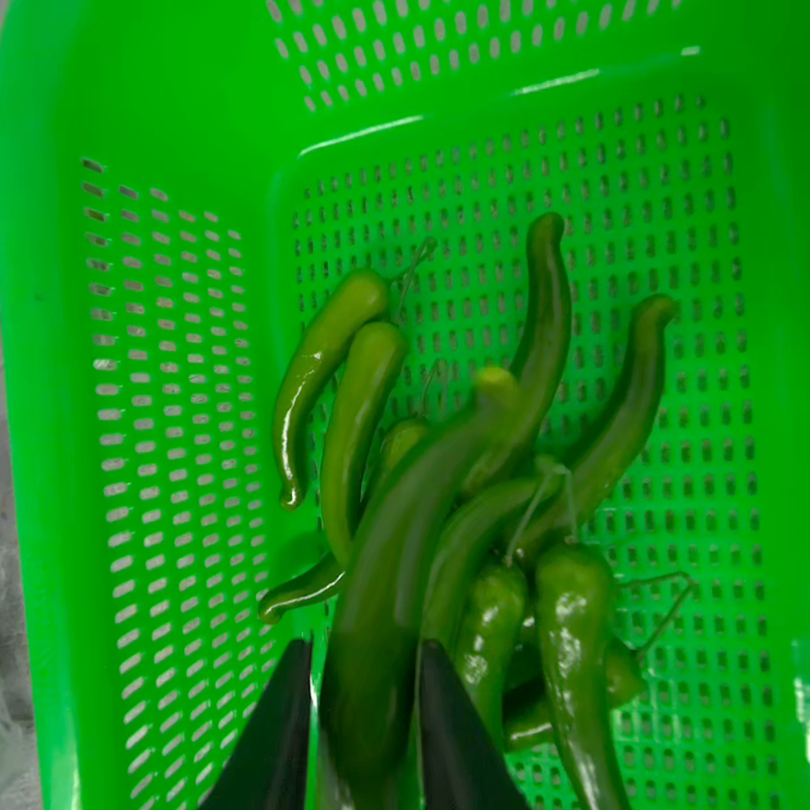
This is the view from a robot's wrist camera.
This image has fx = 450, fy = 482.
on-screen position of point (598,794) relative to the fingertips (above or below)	below
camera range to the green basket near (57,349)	13.0 centimeters
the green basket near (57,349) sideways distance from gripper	left by 9.3 centimeters
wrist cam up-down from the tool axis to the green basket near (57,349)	up by 4.3 centimeters
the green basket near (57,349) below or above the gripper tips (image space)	above
